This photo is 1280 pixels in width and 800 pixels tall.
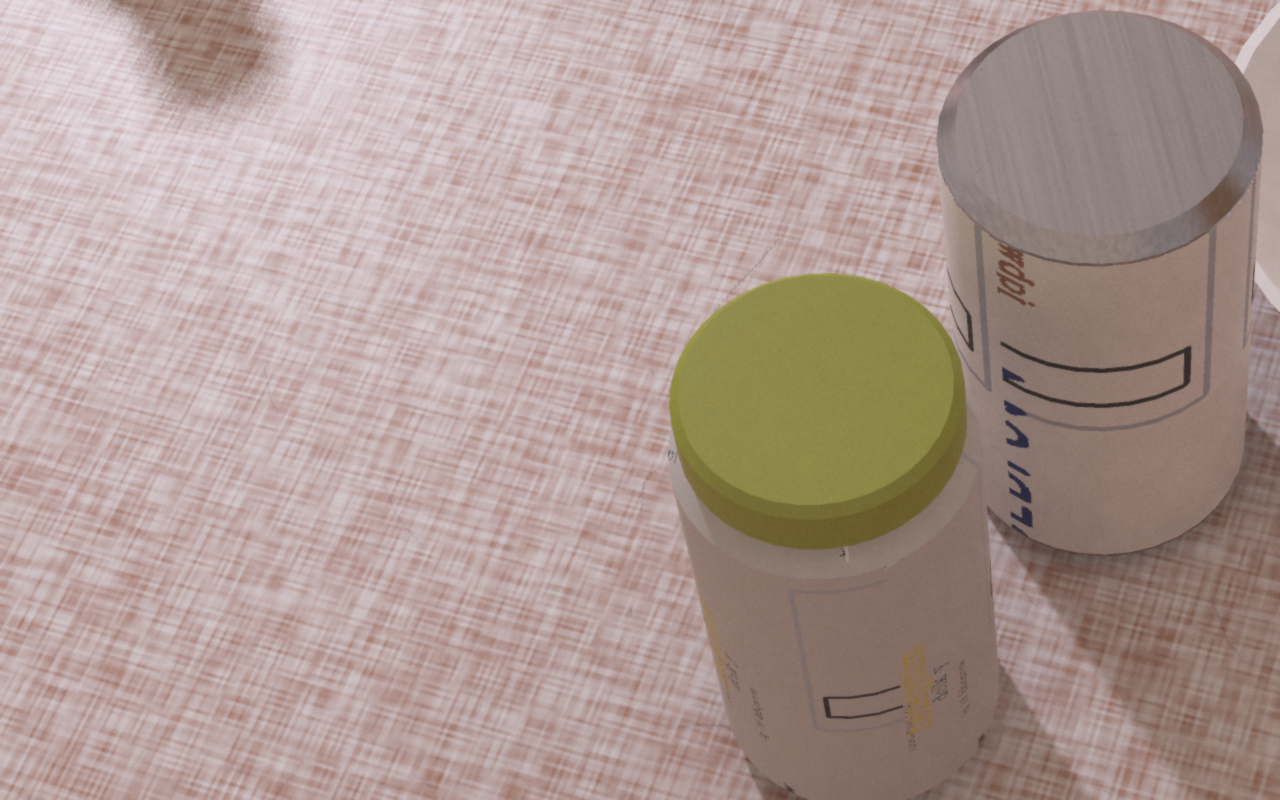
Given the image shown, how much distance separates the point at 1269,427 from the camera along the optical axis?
0.702 meters

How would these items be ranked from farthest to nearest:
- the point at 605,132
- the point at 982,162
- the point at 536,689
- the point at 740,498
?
the point at 605,132
the point at 536,689
the point at 982,162
the point at 740,498

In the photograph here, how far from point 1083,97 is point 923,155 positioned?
153 mm

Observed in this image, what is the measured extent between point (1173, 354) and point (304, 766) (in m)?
0.221

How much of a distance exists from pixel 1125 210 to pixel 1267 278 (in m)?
0.095

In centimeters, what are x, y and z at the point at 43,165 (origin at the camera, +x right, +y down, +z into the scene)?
(-16.0, -6.3, 79.8)

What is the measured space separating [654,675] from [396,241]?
0.148 metres

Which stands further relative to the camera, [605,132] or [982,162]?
[605,132]

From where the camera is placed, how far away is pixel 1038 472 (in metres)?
0.662

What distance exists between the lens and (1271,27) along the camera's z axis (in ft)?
2.341

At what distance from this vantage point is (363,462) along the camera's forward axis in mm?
731

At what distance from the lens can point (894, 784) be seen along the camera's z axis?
0.647 meters

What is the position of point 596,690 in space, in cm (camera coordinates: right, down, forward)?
(-1.0, 6.7, 68.7)

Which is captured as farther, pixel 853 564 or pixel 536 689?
pixel 536 689

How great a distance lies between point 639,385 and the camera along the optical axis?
733mm

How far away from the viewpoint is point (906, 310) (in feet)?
1.904

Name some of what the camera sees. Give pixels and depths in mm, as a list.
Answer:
- jar (838,535): 564 mm

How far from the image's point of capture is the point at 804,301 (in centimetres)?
58.5
